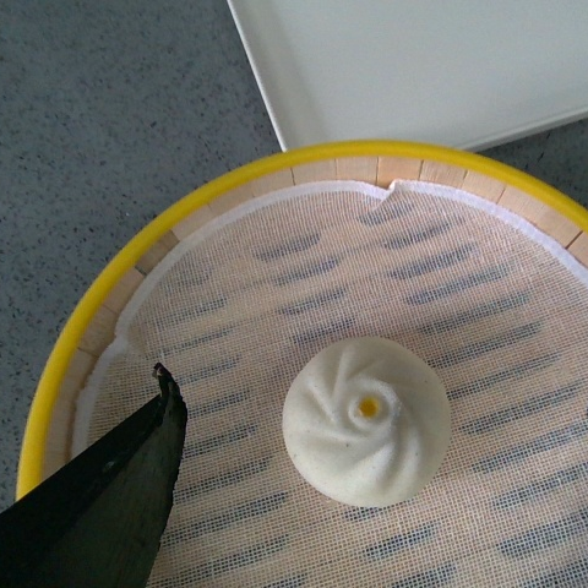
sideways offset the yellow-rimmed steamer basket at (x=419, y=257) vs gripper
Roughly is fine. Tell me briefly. Something like 25 millimeters to the right.
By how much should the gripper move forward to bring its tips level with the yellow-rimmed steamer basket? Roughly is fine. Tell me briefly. Something like 110 millimeters.
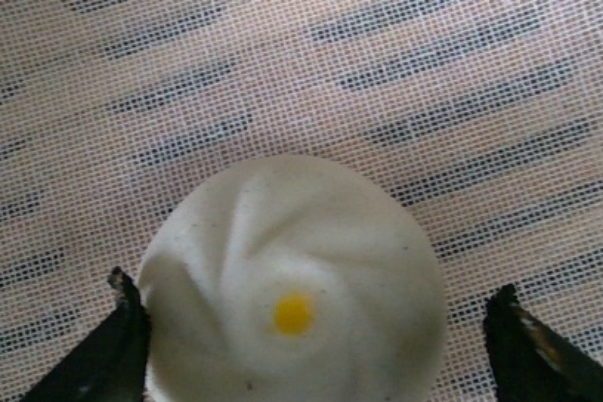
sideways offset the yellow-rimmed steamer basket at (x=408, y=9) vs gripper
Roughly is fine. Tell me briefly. Something like 25 millimeters to the right.
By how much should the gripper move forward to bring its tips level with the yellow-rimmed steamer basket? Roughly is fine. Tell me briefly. Something like 57 millimeters.
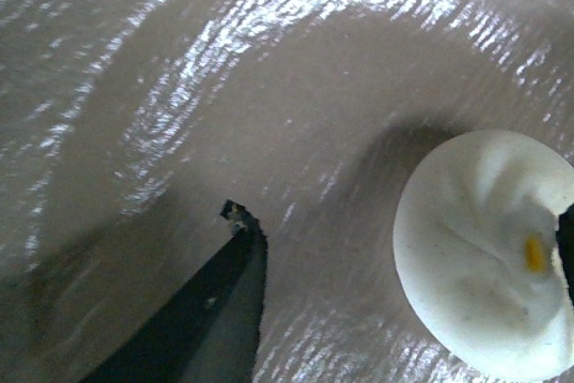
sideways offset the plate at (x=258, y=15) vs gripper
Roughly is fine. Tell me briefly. Something like 33 millimeters to the left.
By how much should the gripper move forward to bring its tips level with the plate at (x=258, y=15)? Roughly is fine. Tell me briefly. Something like 39 millimeters.
